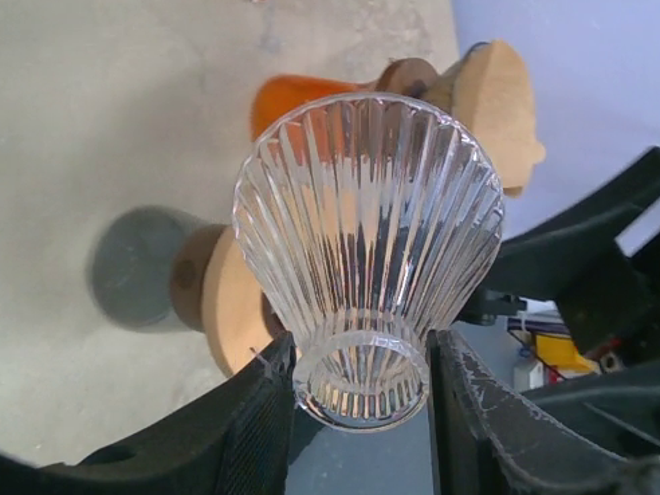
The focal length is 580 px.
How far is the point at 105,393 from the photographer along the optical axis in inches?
16.27

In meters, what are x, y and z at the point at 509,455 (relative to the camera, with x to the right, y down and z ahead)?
(0.023, 0.026, 0.071)

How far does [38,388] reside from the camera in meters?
0.38

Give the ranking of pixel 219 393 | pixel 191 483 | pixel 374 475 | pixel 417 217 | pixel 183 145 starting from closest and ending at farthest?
pixel 191 483
pixel 219 393
pixel 417 217
pixel 183 145
pixel 374 475

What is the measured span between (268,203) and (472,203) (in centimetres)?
5.2

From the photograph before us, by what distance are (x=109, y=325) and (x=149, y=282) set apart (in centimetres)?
4.0

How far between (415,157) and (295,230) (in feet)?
0.12

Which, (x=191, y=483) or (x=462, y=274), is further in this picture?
(x=462, y=274)

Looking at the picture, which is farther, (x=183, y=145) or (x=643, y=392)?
(x=183, y=145)

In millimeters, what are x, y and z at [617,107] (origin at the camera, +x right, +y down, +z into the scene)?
(384, -186, 723)

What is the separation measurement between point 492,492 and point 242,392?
0.05 metres

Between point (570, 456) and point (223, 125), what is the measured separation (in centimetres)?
43.6

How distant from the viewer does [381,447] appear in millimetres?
677

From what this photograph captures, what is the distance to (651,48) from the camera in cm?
66.4

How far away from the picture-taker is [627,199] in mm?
258

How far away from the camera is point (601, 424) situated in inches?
8.32

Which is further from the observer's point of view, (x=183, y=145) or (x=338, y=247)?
(x=183, y=145)

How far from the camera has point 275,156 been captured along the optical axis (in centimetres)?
14.8

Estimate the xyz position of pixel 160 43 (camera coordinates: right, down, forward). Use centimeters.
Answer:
(-11.8, -14.4, 42.3)

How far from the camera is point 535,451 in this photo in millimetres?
72

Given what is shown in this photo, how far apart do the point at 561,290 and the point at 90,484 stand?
0.941 feet

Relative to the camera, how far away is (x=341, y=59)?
0.58m

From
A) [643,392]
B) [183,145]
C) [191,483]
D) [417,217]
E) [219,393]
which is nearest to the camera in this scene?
[191,483]
